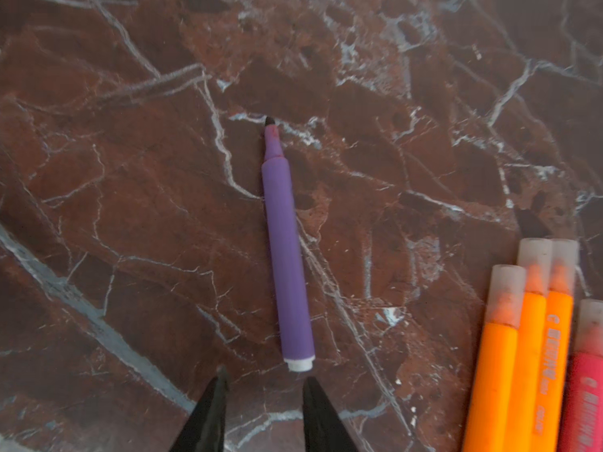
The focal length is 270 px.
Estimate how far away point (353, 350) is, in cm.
14.4
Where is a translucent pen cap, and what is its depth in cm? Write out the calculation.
Pixel: (507, 276)
Edge pixels: (501, 324), (510, 265)
Span in the image = √((510 − 501)² + (324 − 265)²) = 60 px
Physical span ≈ 3.4 cm
Distance from the camera = focal length × physical span ÷ span in the image = 270 × 3.4 ÷ 60 = 15.3 cm
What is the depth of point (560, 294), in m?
0.17
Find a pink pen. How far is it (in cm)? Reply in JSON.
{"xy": [585, 410], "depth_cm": 15.8}
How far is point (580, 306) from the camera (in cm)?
18.3
